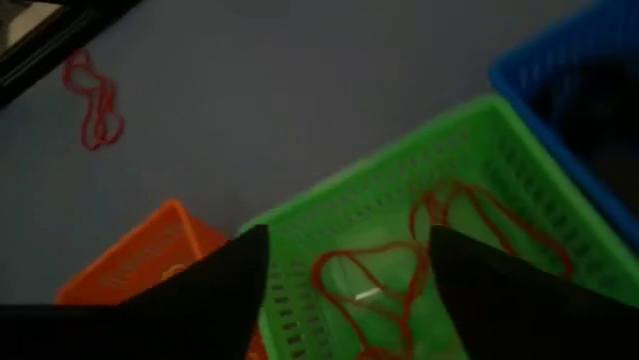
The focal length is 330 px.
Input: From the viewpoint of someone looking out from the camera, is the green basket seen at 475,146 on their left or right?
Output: right
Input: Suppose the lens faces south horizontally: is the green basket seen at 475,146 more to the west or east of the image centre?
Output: west
